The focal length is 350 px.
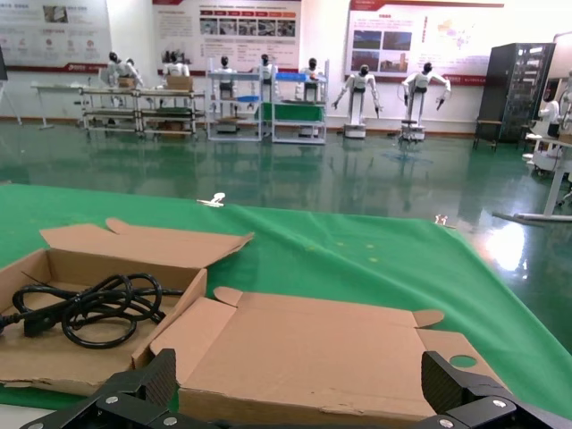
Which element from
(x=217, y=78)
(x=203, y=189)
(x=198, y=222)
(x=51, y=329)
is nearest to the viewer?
(x=51, y=329)

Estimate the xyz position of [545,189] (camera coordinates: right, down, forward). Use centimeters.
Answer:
(290.0, -29.2, 389.1)

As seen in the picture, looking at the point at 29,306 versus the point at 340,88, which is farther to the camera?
the point at 340,88

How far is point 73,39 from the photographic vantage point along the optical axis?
5.694 m

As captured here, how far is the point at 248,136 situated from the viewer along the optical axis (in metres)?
5.877

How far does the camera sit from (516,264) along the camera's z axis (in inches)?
92.34

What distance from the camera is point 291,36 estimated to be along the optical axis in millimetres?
5803

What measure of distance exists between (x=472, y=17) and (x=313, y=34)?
2.512 m

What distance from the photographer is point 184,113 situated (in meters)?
5.771

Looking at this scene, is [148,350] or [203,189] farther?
[203,189]

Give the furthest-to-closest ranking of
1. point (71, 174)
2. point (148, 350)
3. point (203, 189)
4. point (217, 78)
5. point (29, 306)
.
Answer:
point (217, 78) → point (71, 174) → point (203, 189) → point (29, 306) → point (148, 350)

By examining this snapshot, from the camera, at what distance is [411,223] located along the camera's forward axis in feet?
2.695

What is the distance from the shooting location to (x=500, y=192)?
376.0 cm

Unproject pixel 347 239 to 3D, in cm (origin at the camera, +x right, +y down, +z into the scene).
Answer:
(12.2, 4.8, 72.1)

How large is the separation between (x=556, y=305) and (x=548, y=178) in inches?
123.96

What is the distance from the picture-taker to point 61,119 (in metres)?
6.193

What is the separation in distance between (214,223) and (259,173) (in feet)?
11.495

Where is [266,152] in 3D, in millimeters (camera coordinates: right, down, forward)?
(-305, -932, 5143)

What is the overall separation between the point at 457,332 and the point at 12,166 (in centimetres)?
498.7

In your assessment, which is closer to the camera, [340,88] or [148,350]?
[148,350]

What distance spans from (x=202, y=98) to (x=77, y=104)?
7.182 ft

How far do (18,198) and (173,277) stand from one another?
2.083 feet

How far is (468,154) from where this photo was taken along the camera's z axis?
5299mm
